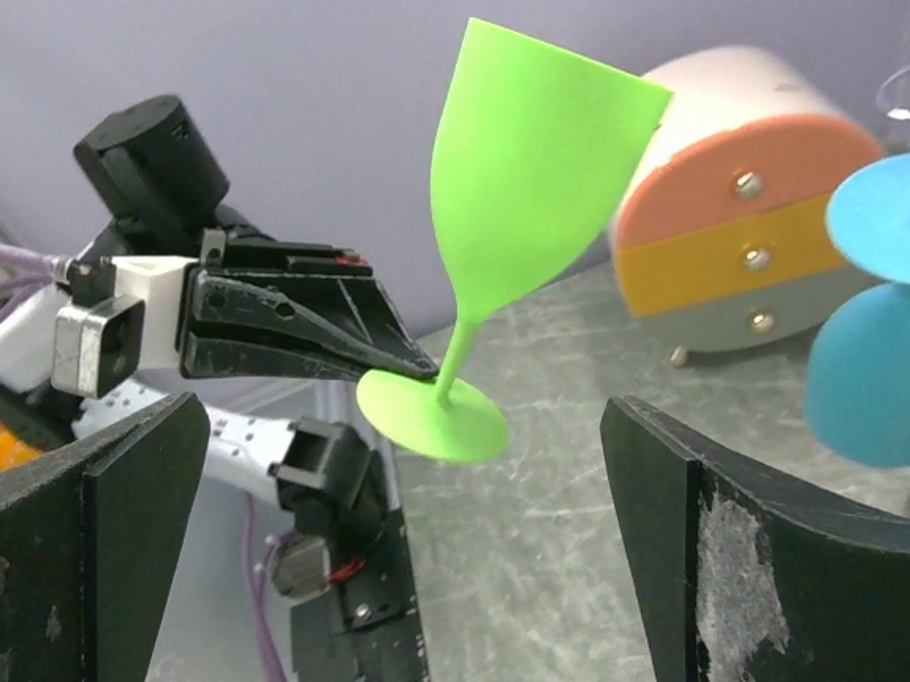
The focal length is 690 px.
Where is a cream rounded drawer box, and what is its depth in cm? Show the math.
Location: (731, 271)
Edges: (728, 349), (762, 51)
Apparent size = √((762 − 728)² + (349 − 51)²) = 300 px
Actual size ≈ 27.6 cm
Depth = focal length × actual size ÷ apparent size = 690 × 27.6 ÷ 300 = 63.5 cm
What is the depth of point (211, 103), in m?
0.699
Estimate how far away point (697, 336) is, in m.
0.659
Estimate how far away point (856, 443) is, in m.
0.381
